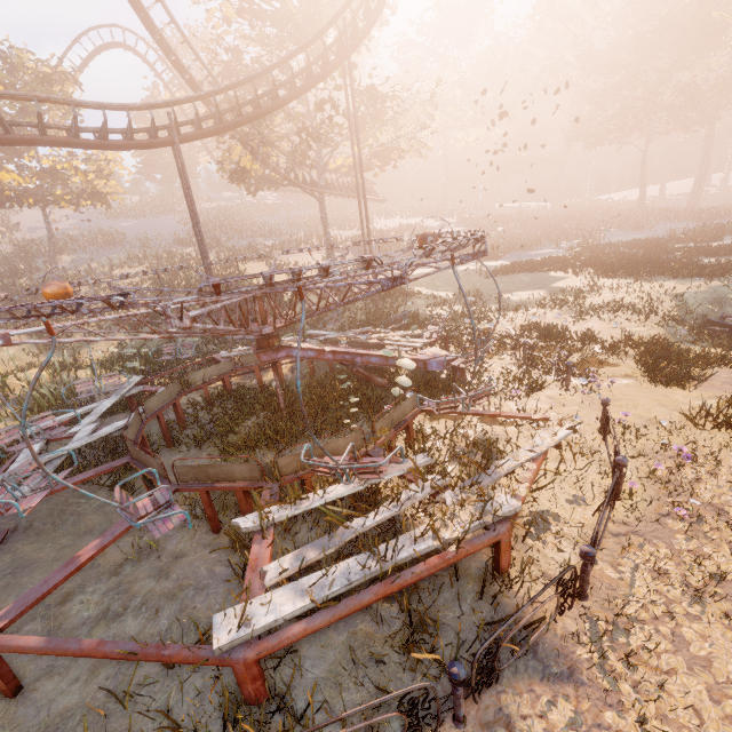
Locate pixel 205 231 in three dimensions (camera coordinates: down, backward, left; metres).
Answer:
(-16.17, -44.03, 19.33)

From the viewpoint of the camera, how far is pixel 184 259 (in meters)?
34.8

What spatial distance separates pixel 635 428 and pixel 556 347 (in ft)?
16.3

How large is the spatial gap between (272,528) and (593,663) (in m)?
3.86

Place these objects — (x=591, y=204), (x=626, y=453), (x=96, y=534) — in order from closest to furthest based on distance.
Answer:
(x=626, y=453), (x=96, y=534), (x=591, y=204)

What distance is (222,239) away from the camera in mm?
43688

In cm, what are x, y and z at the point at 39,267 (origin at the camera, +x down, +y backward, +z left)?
(-946, -3500, 3123)

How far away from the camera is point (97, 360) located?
717 inches

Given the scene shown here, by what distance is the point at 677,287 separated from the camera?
47.8ft

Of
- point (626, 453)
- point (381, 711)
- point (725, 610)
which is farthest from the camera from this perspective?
point (626, 453)

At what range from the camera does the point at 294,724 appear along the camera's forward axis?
139 inches

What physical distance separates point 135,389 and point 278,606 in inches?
375

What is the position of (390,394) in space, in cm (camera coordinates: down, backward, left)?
(77, -1010, -68)

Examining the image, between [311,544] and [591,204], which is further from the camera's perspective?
[591,204]

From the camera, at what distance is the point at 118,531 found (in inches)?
211

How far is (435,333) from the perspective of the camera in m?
10.7

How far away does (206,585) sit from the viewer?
5.14 metres

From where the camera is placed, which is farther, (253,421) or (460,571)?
(253,421)

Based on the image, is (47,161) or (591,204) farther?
(591,204)

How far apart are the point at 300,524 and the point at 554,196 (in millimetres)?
70639

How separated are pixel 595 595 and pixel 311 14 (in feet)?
98.9

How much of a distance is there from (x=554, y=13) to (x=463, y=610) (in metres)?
61.8

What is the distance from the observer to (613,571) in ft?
14.7
